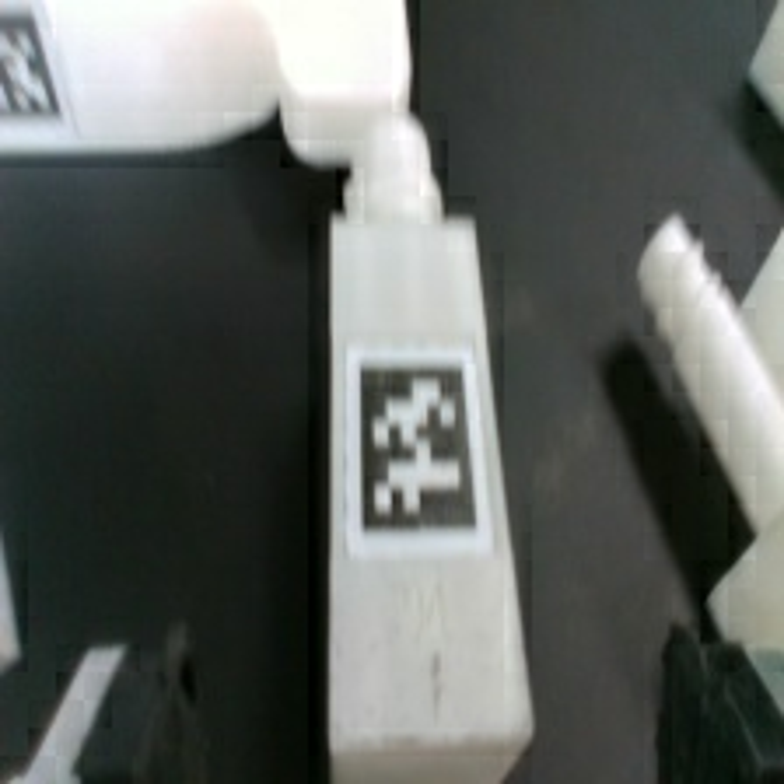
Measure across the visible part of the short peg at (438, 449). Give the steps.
Physical span ≈ 2.9 cm
Endpoints: (334, 449), (498, 449)
Span in the image = 498 − 334 = 164 px
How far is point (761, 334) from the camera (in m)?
0.13
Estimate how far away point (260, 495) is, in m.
0.12
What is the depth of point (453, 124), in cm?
17.0
